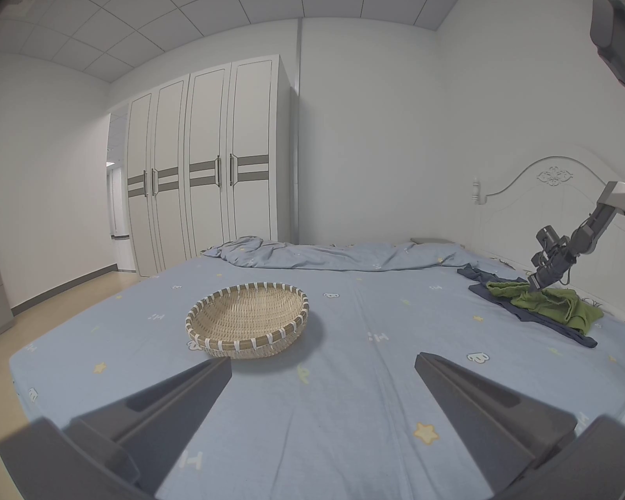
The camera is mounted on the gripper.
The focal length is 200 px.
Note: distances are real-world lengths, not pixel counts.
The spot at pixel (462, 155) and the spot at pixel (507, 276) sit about 1.20 m from each other.
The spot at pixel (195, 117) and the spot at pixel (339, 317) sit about 1.80 m from each other.
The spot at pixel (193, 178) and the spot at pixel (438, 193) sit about 2.21 m from each other.
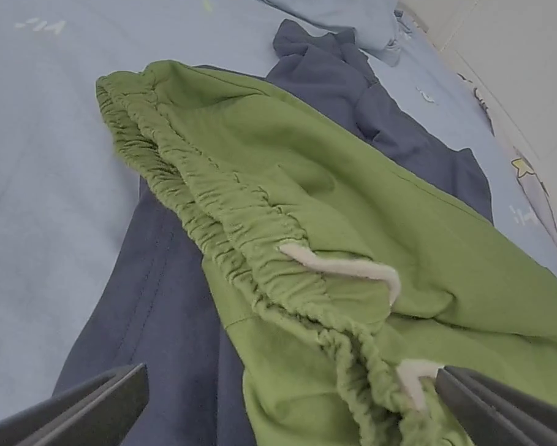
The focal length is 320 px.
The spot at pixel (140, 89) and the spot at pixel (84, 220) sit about 0.08 m from each other.
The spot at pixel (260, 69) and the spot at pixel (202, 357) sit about 0.28 m from each other.
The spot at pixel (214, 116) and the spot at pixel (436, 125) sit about 0.35 m from each other.
